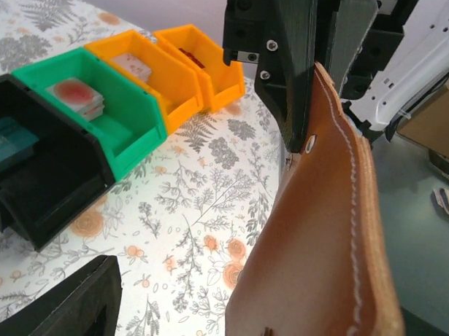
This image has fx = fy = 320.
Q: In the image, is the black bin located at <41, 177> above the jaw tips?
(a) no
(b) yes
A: b
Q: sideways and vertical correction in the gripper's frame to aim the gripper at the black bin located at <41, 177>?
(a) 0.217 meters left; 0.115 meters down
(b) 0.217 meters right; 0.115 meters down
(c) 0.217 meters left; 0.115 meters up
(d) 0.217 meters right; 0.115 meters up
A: a
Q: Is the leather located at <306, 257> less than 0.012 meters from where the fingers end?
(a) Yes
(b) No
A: b
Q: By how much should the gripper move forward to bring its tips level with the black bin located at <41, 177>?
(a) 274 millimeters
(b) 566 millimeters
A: a
